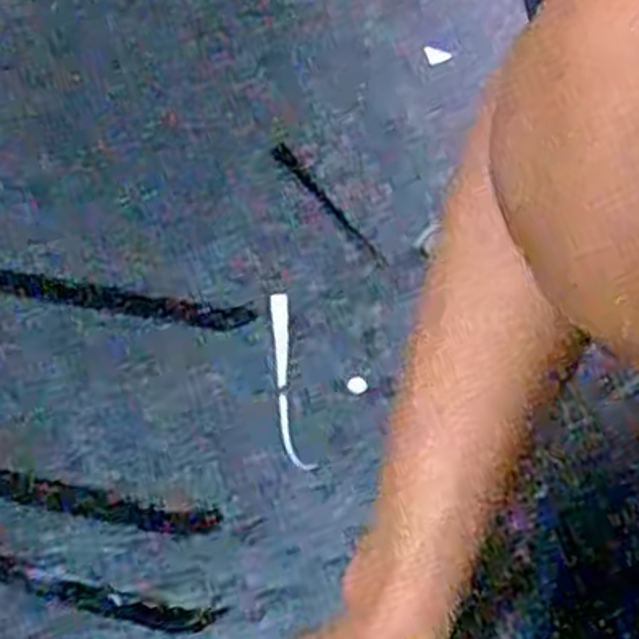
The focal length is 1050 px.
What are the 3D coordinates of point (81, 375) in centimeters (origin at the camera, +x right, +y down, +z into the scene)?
(-14.6, 3.3, 65.1)

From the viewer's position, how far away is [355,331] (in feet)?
2.227

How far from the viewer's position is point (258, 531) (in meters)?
0.612

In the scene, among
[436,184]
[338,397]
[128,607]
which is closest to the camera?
[128,607]

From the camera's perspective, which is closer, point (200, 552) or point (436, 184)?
point (200, 552)

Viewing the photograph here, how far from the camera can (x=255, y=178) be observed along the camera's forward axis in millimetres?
717

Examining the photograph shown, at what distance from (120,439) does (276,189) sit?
0.201 metres

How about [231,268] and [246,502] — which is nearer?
[246,502]

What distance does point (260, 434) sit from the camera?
641mm

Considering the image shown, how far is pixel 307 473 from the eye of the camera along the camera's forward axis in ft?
2.059

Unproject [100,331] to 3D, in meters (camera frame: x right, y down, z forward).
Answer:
(-0.137, 0.007, 0.660)

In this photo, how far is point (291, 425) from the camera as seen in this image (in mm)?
639

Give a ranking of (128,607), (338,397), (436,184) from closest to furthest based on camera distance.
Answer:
(128,607), (338,397), (436,184)

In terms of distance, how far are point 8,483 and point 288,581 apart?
0.170 meters

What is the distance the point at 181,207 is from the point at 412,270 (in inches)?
6.32

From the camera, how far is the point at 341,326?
2.236 ft

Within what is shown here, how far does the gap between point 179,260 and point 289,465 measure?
158 mm

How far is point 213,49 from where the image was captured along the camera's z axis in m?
0.692

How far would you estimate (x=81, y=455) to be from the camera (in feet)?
2.061

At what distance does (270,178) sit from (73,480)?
0.240 meters

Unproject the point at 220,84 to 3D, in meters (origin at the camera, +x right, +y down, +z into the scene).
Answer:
(-0.068, -0.160, 0.704)

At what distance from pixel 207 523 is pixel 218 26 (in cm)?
32.0

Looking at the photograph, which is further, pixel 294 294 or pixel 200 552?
pixel 294 294
